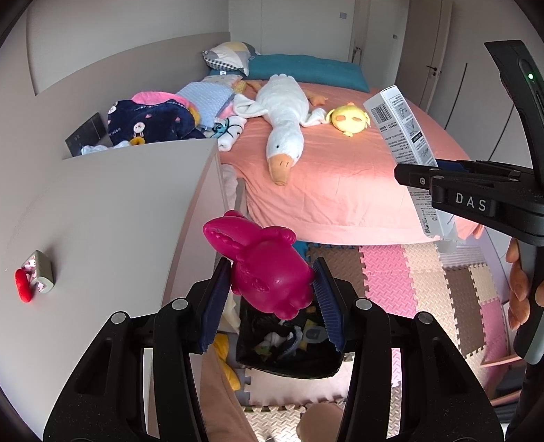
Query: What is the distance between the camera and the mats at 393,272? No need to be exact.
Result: around 39 inches
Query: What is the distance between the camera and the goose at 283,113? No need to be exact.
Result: around 33 inches
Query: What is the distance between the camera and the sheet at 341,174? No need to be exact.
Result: around 31 inches
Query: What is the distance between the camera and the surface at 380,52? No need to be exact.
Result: around 104 inches
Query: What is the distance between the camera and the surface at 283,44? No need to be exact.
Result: around 80 inches
